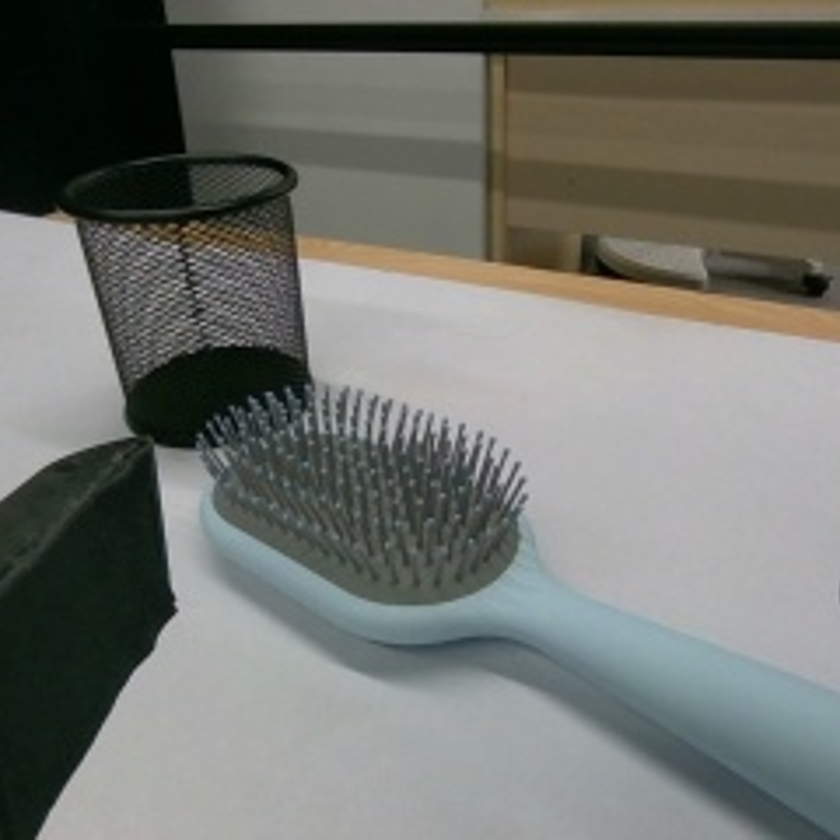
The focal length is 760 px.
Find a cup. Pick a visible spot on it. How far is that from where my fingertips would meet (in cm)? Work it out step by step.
Where the fingertips would meet: at (496, 463), depth ≈ 11.2 cm
Cup: at (183, 218), depth ≈ 26.0 cm
Ahead = object depth - fingertip depth = 26.0 - 11.2 = 14.8 cm
Right of the fingertips ≈ -9.5 cm
Down from the fingertips ≈ -7.5 cm
Total distance = √(ahead² + right² + down²) = √(14.8² + (-9.5)² + (-7.5)²) = 19.1 cm
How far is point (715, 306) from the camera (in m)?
0.471
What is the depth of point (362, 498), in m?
0.225
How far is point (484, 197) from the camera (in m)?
1.520
